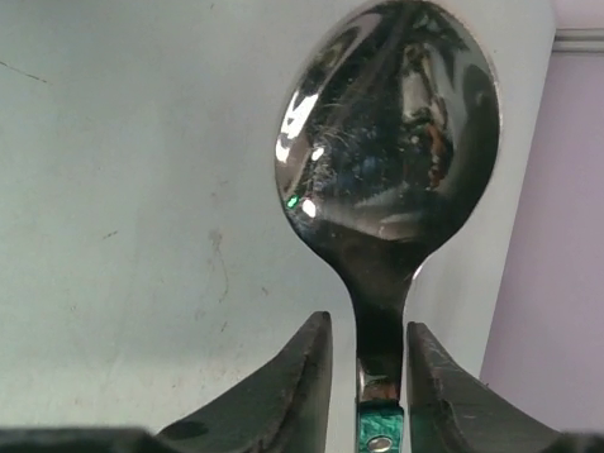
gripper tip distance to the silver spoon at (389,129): 2 in
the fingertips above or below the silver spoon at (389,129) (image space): below
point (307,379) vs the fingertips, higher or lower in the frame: lower
